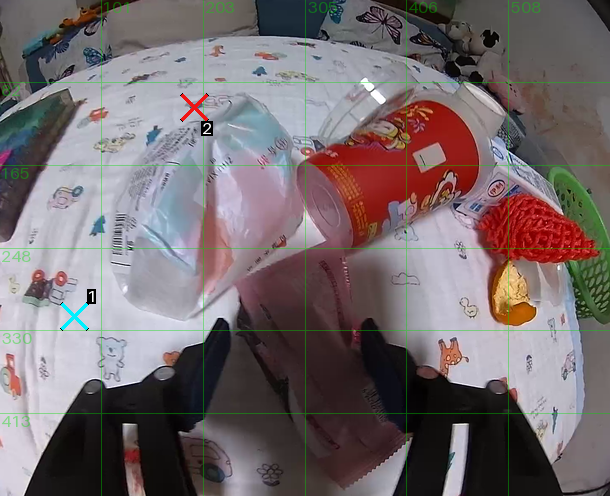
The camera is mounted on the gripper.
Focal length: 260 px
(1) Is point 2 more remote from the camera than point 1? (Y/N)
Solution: Y
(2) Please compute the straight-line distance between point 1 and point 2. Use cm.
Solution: 21.4 centimeters
